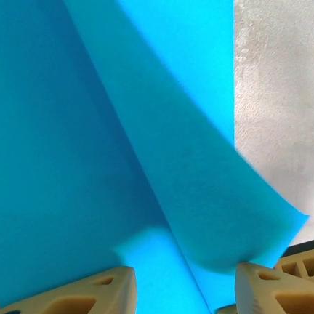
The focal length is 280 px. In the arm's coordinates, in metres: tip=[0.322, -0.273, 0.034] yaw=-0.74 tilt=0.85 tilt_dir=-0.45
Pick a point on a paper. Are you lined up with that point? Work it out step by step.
Paper: at (61, 145)
Going straight down, the gripper lands at: (154, 260)
Offset right in the image ≈ -0.030 m
Offset up in the image ≈ 0.045 m
Image right, in the arm's axes = (cos(yaw), sin(yaw)) = (cos(-0.74), sin(-0.74)) = (0.738, -0.674)
Image up, in the arm's axes = (-sin(yaw), cos(yaw)) = (0.674, 0.738)
Move = offset right × image right + offset up × image up = -0.030 × (0.738, -0.674) + 0.045 × (0.674, 0.738) = (0.008, 0.053) m
New position = tip + move = (0.322, -0.273) + (0.008, 0.053) = (0.330, -0.220) m
Distance to move = √(0.008² + 0.053²) = 0.054 m
Lined up (within 0.02 m)? 0.054 ≥ 0.02, so no
